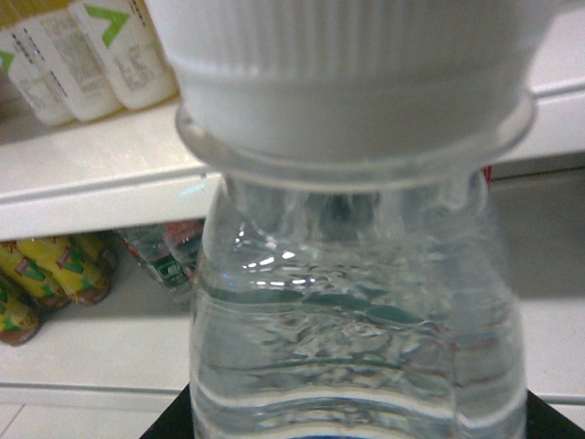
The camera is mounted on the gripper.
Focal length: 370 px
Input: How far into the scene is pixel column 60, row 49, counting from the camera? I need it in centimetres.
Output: 34.6cm.
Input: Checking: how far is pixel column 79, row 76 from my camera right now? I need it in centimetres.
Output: 36.1cm.
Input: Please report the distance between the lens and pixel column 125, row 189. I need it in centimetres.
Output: 23.9cm.
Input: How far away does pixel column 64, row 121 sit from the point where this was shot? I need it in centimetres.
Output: 41.4cm.
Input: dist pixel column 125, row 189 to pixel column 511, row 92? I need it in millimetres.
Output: 236mm.
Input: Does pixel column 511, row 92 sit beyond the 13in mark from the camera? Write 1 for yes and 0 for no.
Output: 0
